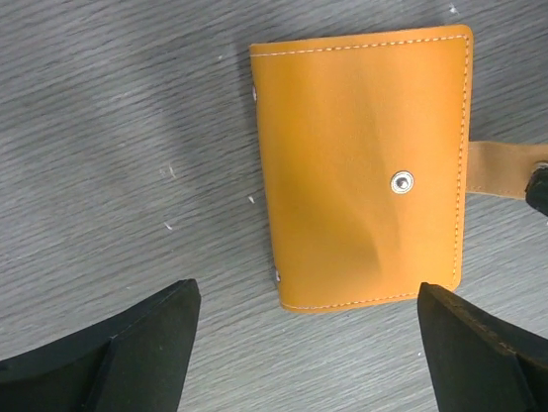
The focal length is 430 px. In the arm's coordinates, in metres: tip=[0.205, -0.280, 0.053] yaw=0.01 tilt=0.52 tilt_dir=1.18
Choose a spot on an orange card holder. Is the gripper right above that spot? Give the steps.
Orange card holder: pixel (360, 168)
Spot straight below the gripper: (294, 264)
Gap right in the image ~ 0.024 m
Gap up in the image ~ 0.038 m
Image right, in the arm's axes = (cos(yaw), sin(yaw)) = (cos(0.01), sin(0.01)) = (1.000, 0.010)
Image up, in the arm's axes = (-sin(yaw), cos(yaw)) = (-0.010, 1.000)
Move = gap right * image right + gap up * image up = 0.024 * (1.000, 0.010) + 0.038 * (-0.010, 1.000) = (0.024, 0.038) m
Target = tip + move = (0.205, -0.280) + (0.024, 0.038) = (0.229, -0.242) m
Distance to move = sqrt(0.024**2 + 0.038**2) = 0.045 m
Lined up (within 0.02 m)? 0.045 >= 0.02, so no
